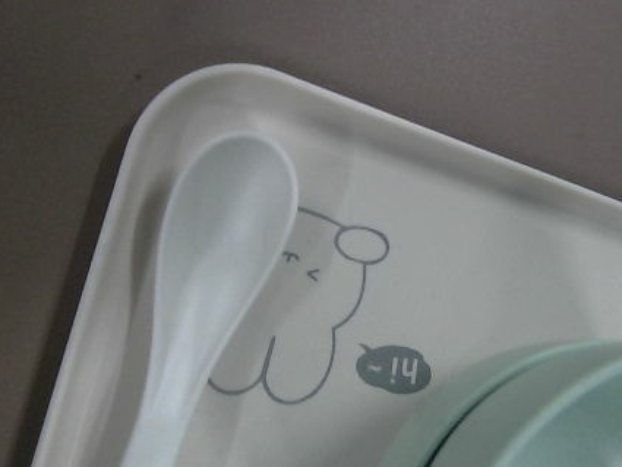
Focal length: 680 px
Input: What's the camera depth reading for the spot at (575, 292), in m? Number only.
Output: 0.253
Input: Is the gap between the camera and the spot at (394, 369) smaller than 0.14 m?
Output: no
Input: Determine the distance from the spot at (272, 123) to the spot at (489, 369). [m] Number only.
Output: 0.110
Input: Tell me how far it is between the spot at (575, 292) and the spot at (394, 369). [m] Number only.
Output: 0.079
Input: How far is the spot at (466, 44) from the spot at (289, 273), in m? Number only.
Output: 0.103
